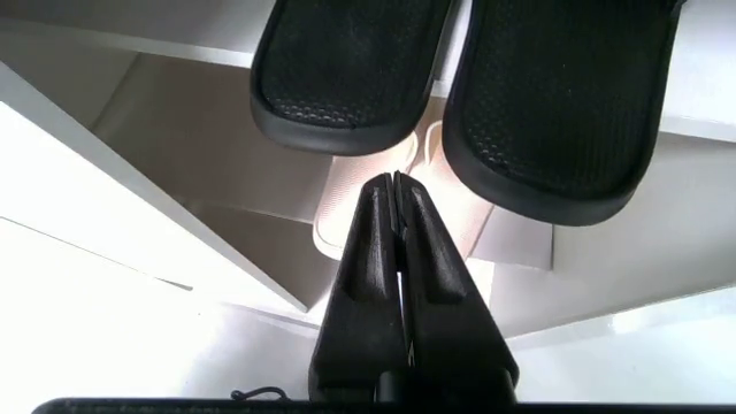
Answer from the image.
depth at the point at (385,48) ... 20 centimetres
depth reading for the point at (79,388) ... 69 centimetres
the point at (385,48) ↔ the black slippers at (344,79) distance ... 3 centimetres
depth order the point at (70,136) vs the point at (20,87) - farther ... the point at (70,136)
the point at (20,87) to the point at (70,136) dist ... 4 centimetres
